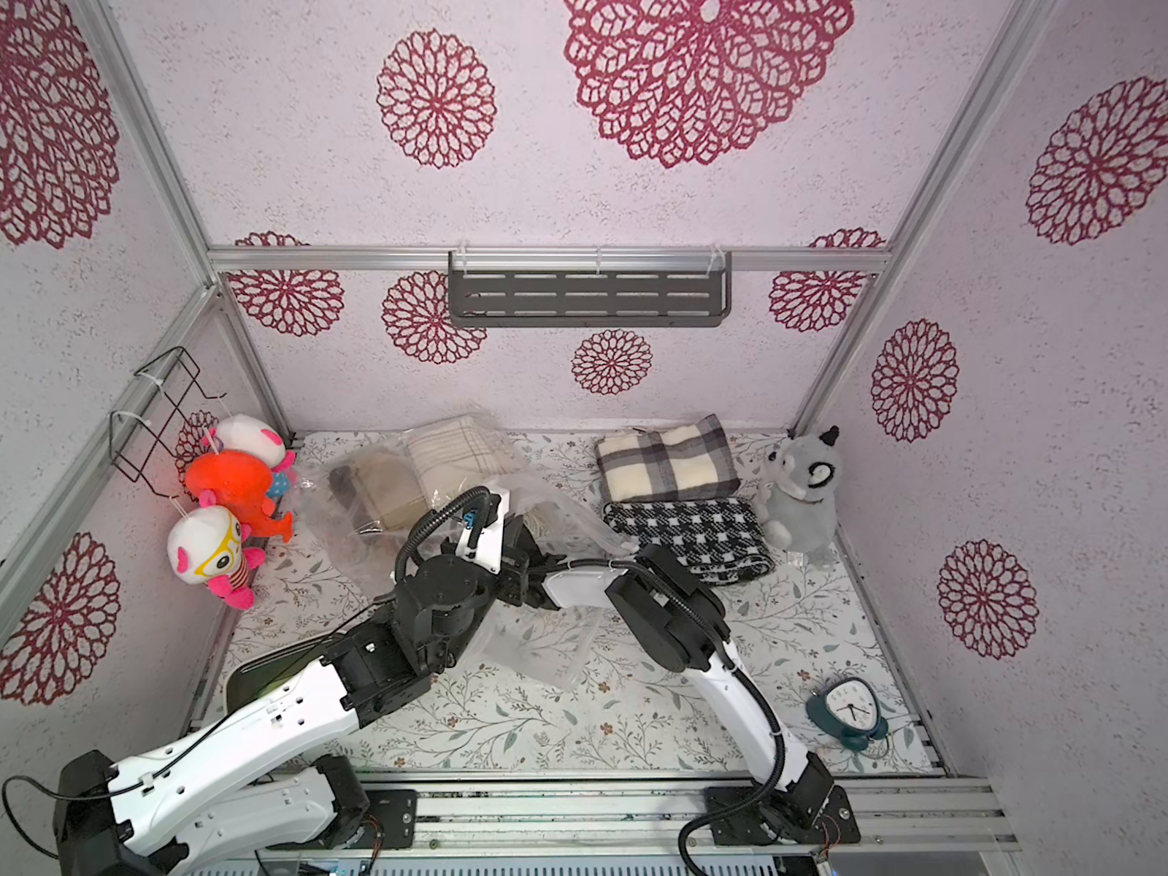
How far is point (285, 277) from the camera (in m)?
0.985
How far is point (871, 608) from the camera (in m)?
1.015
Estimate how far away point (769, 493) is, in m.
1.001
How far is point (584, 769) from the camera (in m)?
0.804
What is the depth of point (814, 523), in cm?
98.4
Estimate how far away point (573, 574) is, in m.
0.753
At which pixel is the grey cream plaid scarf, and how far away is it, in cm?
(694, 458), 110.1 cm
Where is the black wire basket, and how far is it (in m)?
(145, 430), 0.766 m
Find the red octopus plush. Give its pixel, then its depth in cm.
(240, 484), 89.6 cm
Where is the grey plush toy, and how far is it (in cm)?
(795, 501), 96.2 cm
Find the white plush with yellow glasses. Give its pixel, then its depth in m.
(208, 546), 0.814 m
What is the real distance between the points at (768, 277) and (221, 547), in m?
1.037
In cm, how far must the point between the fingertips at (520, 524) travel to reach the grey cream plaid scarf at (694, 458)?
55.7
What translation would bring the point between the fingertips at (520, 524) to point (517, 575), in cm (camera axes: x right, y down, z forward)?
-0.2, 4.7, -10.2
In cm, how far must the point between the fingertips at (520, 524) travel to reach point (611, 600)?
14.4
